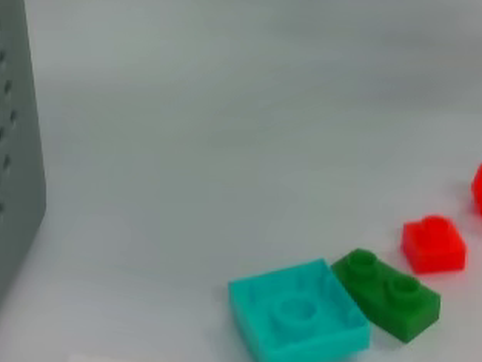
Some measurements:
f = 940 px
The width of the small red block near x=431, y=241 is two centimetres.
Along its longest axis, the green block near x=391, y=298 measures three centimetres.
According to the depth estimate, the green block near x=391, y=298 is twenty-eight centimetres from the camera.
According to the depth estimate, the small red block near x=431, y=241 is thirty centimetres from the camera.
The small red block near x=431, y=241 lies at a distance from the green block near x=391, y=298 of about three centimetres.
